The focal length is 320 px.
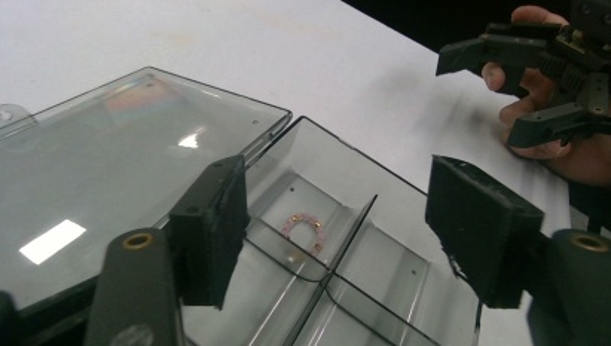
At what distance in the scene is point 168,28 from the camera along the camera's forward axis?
0.275 m

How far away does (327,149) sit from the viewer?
0.188m

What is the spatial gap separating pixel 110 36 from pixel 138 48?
0.94 inches

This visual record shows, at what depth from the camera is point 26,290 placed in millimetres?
131

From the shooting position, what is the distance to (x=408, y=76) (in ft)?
1.143

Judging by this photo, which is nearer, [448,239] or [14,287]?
[448,239]

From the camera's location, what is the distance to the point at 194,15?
30.1 cm

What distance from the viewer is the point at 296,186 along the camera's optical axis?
20.6cm

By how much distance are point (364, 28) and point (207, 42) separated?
0.207m

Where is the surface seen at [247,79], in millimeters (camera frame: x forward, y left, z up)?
(262, 47, 76)

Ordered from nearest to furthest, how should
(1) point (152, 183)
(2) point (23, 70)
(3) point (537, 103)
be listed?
(1) point (152, 183) → (2) point (23, 70) → (3) point (537, 103)

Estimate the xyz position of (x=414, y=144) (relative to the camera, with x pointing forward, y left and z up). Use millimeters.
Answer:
(271, -91, 24)

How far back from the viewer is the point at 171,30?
27.6cm

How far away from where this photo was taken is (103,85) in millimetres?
213

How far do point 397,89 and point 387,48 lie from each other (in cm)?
8.6

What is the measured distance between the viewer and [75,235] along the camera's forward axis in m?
0.149

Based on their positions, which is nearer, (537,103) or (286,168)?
(286,168)

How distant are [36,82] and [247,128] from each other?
13.3 cm

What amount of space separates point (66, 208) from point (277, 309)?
11.4 cm

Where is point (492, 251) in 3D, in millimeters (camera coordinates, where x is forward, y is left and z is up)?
(75, -44, -19)

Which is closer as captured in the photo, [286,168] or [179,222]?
[179,222]

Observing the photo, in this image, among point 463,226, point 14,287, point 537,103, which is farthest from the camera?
point 537,103
